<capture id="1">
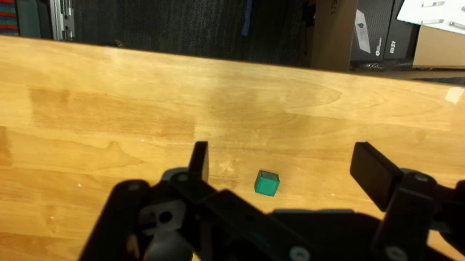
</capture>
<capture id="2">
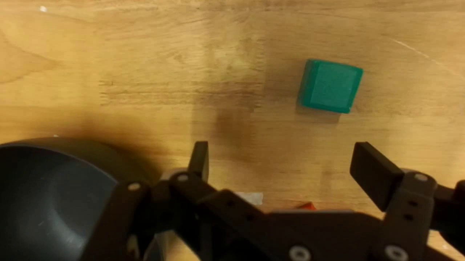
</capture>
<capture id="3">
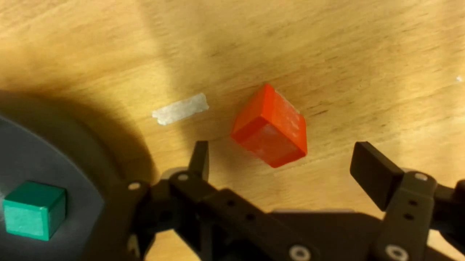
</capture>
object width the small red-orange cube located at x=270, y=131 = 0.050 m
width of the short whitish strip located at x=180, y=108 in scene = 0.013 m
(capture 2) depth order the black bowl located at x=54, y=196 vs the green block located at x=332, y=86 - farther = The black bowl
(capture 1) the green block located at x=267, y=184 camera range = 0.454 m
